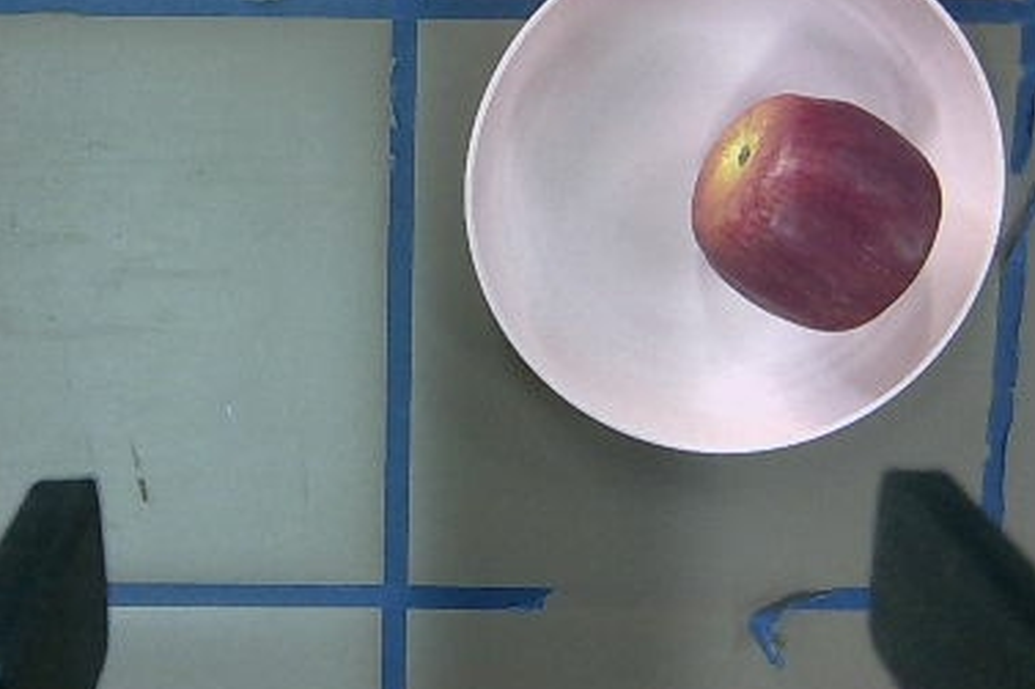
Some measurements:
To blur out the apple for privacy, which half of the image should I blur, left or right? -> right
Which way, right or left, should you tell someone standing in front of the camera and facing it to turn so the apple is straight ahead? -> left
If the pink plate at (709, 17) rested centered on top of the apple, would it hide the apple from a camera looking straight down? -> yes
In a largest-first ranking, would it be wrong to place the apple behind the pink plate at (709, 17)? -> no
